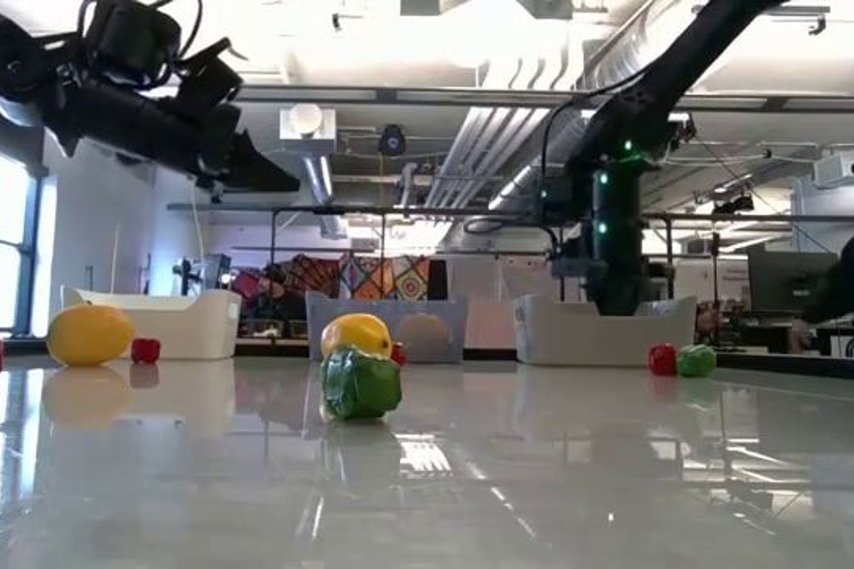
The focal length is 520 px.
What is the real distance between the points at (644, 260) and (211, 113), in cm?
51.0
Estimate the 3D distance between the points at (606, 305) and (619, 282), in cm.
3.8
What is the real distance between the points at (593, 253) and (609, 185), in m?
0.082
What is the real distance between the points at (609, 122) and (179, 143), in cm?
47.7
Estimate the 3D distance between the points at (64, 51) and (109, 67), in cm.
4.0
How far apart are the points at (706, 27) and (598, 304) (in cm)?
31.4
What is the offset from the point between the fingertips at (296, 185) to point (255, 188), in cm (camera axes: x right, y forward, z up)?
-3.6, -2.8, -0.8
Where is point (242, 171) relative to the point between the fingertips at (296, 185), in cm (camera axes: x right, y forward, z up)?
-4.8, -3.1, 0.8
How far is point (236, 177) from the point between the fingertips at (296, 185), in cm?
6.6
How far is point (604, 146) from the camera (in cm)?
61.5
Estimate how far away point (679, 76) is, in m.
0.561
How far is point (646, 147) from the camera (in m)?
0.622
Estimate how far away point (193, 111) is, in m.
0.466
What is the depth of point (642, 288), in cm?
61.2
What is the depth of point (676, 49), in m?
0.561
